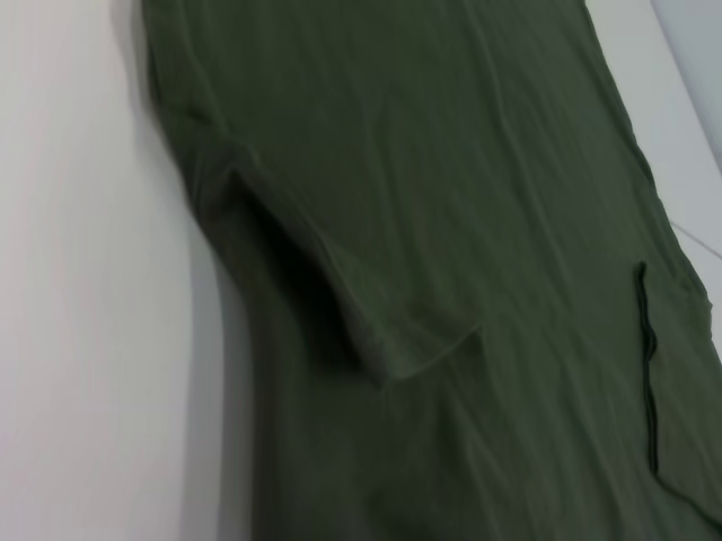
The estimated depth of the spot at (410, 268) from the camera is 29.2 centimeters.
The distance from the shirt at pixel (451, 225) to the spot at (526, 346) is 7.0 centimeters.
The shirt at pixel (451, 225) appears at a camera distance of 33.2 centimeters.
Seen from the camera, the spot at (507, 371) lies at a depth of 31.6 centimeters.
Comparing how far the spot at (526, 346) and the spot at (128, 434) are from the camera, the nearer is the spot at (128, 434).
The spot at (376, 282) sits 24.8 centimeters from the camera.
The distance from the camera to the spot at (430, 322) is 25.6 centimeters.
